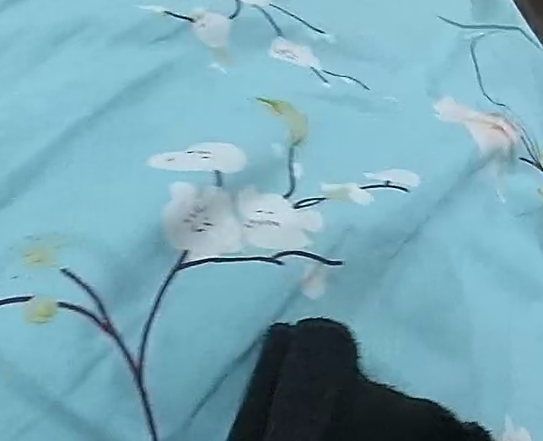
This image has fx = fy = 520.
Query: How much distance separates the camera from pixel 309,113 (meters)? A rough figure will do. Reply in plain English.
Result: Pixel 309,113 is at a depth of 0.19 m.
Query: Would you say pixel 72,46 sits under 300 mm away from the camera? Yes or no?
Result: yes
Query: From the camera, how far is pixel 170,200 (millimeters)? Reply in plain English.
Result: The camera sees pixel 170,200 at a depth of 136 mm.
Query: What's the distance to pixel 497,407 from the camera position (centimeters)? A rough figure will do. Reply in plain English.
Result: The camera is separated from pixel 497,407 by 16 cm.
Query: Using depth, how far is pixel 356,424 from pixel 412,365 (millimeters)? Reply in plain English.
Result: Straight-line distance, pixel 356,424 to pixel 412,365: 40 mm.
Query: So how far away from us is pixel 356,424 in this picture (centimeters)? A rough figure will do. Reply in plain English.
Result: The distance between the lens and pixel 356,424 is 11 cm.
